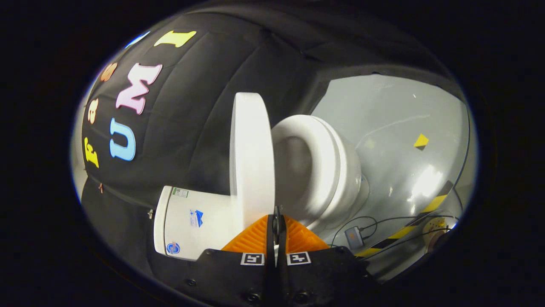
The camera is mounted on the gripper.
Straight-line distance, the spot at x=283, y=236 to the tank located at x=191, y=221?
~462 millimeters
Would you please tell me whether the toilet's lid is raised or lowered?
Raised
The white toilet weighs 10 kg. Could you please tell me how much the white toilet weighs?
10 kg
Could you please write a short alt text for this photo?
A fisheye view from a gripper with orange fingers facing a white bathroom fixture, with colourful letters on a black backdrop.
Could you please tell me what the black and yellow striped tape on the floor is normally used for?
Marking hazards or boundaries
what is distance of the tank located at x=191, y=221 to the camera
~385 millimeters
